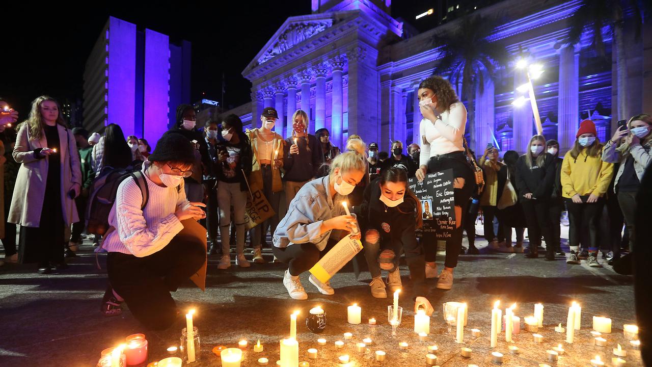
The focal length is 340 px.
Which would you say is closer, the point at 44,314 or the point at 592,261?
the point at 44,314

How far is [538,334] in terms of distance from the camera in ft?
7.69

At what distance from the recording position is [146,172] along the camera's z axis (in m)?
2.53

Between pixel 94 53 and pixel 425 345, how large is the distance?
6675cm

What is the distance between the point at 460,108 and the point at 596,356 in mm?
2357

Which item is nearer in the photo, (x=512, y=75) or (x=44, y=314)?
(x=44, y=314)

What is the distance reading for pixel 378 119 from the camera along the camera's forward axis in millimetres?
31797

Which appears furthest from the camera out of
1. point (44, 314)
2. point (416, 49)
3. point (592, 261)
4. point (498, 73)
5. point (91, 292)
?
point (416, 49)

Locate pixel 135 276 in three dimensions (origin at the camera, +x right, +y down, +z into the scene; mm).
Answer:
(-1336, 649, 2395)

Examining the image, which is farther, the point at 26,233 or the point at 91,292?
the point at 26,233

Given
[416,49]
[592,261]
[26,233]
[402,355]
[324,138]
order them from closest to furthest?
[402,355], [26,233], [592,261], [324,138], [416,49]

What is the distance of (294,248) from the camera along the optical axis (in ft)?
10.6

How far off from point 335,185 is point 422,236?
1.37 meters

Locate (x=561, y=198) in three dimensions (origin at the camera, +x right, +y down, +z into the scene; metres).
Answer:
(3.98, 0.25, 5.76)

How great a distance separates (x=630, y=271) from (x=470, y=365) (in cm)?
94

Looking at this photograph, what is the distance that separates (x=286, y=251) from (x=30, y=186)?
337 cm

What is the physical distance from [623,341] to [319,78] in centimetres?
3424

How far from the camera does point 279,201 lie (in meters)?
5.64

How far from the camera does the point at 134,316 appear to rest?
2.56 m

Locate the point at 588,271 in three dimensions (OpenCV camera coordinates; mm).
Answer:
(3526, 1189, 4590)

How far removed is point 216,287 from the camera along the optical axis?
3.62 metres

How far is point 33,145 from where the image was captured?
420 cm

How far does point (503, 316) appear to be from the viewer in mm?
2740
